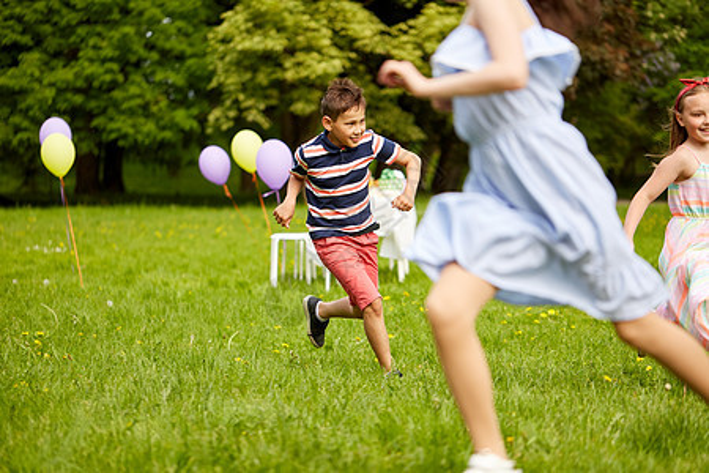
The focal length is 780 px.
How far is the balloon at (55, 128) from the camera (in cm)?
830.5
